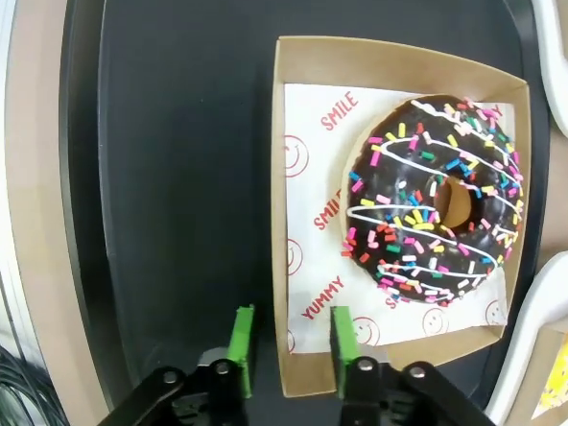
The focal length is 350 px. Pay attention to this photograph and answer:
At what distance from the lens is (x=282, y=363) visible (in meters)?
0.143

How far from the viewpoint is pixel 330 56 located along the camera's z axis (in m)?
0.118

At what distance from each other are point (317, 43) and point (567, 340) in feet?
0.942

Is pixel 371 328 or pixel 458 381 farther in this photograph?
pixel 458 381

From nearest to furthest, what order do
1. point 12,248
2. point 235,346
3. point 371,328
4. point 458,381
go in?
point 235,346 < point 371,328 < point 458,381 < point 12,248

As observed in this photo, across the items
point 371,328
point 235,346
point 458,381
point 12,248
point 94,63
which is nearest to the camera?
point 235,346

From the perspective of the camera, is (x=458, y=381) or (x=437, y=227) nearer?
(x=437, y=227)

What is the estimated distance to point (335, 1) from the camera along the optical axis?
0.477 ft

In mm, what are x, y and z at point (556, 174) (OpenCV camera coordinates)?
(195, -29, 193)

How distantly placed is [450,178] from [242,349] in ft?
0.335

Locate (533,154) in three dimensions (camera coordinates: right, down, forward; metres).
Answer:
(0.158, -0.038, 0.177)

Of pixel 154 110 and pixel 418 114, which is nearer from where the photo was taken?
pixel 418 114

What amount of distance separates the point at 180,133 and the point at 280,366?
0.362ft

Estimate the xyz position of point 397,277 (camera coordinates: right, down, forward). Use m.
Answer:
(0.045, 0.025, 0.129)

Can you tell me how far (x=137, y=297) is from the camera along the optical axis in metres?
0.154

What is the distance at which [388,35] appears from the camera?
15.3 cm

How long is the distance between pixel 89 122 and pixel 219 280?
9.5 centimetres

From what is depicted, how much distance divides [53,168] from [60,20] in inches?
2.84

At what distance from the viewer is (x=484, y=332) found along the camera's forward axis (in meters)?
0.161

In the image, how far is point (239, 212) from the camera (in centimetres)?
15.6

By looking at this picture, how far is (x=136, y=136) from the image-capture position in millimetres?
141

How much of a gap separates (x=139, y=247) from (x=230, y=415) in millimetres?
98

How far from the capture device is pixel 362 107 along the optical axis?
0.466 ft
